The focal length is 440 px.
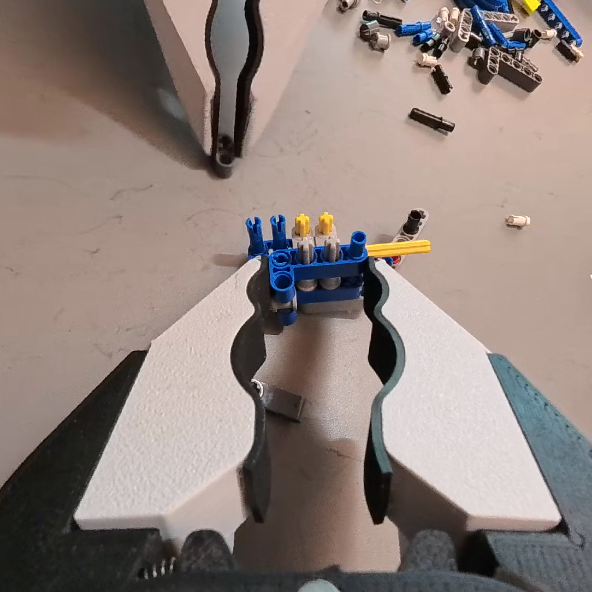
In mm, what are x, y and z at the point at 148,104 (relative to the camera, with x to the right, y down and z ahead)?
(-57, -75, 177)

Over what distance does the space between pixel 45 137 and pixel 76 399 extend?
9.2 cm

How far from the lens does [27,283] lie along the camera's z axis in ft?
0.459

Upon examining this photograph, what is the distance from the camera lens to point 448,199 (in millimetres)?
211

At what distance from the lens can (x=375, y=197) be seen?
197 mm

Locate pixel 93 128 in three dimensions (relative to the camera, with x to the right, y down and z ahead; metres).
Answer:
(-0.073, -0.061, 0.166)

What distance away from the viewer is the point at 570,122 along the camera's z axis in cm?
27.0

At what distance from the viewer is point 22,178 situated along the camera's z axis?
151 mm

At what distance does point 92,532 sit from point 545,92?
325mm

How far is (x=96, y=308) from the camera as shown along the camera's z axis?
143 mm

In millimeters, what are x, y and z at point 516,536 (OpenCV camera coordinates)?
(31, 33, 59)

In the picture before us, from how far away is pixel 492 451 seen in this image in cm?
7.0

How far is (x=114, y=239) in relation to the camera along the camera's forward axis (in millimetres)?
153

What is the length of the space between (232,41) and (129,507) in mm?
202

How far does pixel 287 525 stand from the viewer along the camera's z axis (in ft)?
0.448
